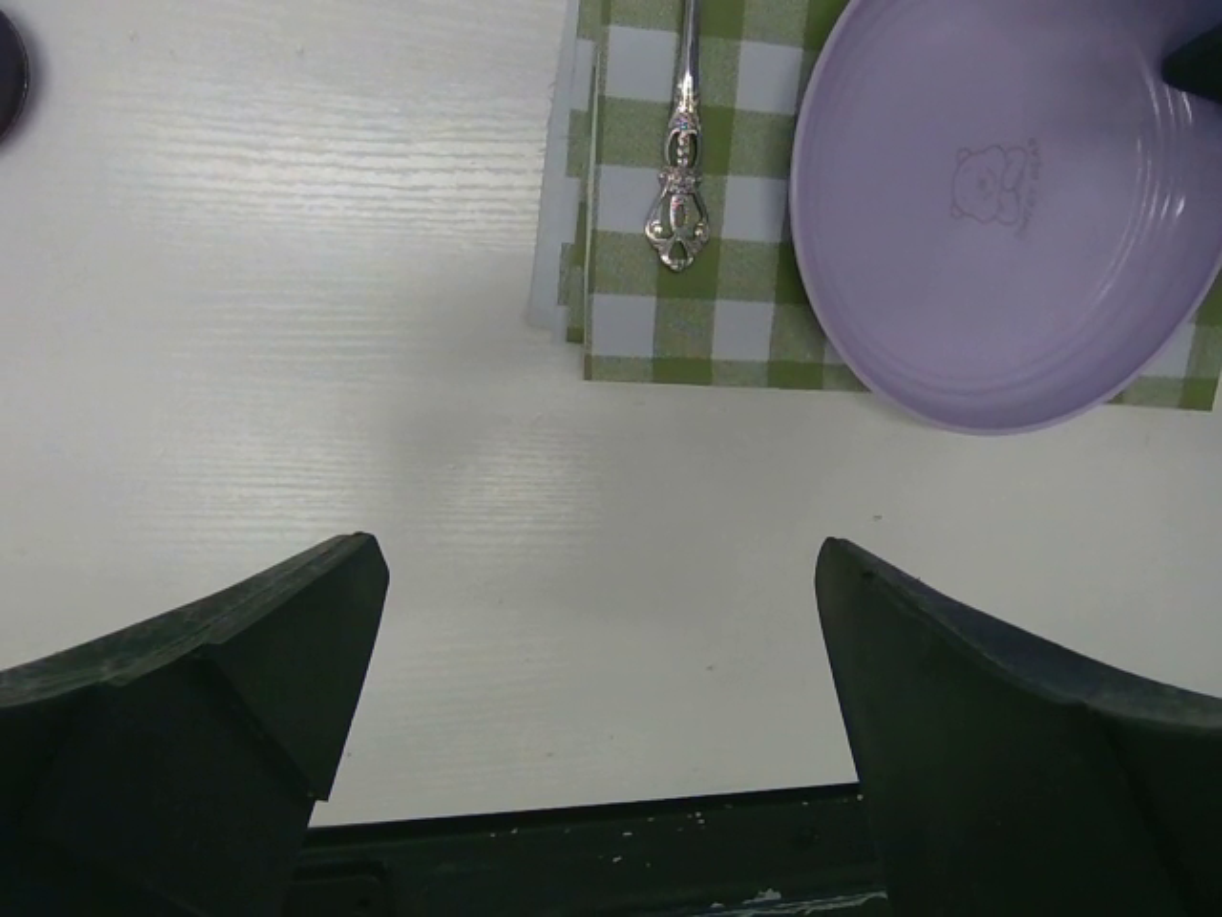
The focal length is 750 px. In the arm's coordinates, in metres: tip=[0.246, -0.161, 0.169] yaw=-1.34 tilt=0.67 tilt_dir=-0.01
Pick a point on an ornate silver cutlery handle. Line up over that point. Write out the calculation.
Ornate silver cutlery handle: at (676, 191)
Where the gripper would land: (537, 412)
Gap right in the image ≈ 0.055 m
Gap up in the image ≈ 0.086 m
Image right, in the arm's axes = (cos(yaw), sin(yaw)) = (cos(-1.34), sin(-1.34)) = (0.229, -0.973)
Image up, in the arm's axes = (-sin(yaw), cos(yaw)) = (0.973, 0.229)
Move = gap right × image right + gap up × image up = 0.055 × (0.229, -0.973) + 0.086 × (0.973, 0.229) = (0.096, -0.034) m
Goal = tip + move = (0.246, -0.161) + (0.096, -0.034) = (0.342, -0.195) m
Distance to move = √(0.096² + (-0.034)²) = 0.102 m
Lined up already (within 0.02 m)? 0.102 ≥ 0.02, so no
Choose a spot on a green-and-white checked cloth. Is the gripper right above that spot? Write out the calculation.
Green-and-white checked cloth: at (631, 329)
Where the gripper would land: (537, 412)
Gap right in the image ≈ 0.037 m
Gap up in the image ≈ 0.032 m
Image right, in the arm's axes = (cos(yaw), sin(yaw)) = (cos(-1.34), sin(-1.34)) = (0.229, -0.973)
Image up, in the arm's axes = (-sin(yaw), cos(yaw)) = (0.973, 0.229)
Move = gap right × image right + gap up × image up = 0.037 × (0.229, -0.973) + 0.032 × (0.973, 0.229) = (0.040, -0.029) m
Goal = tip + move = (0.246, -0.161) + (0.040, -0.029) = (0.286, -0.190) m
Distance to move = √(0.040² + (-0.029)²) = 0.049 m
Lined up (within 0.02 m)? 0.049 ≥ 0.02, so no
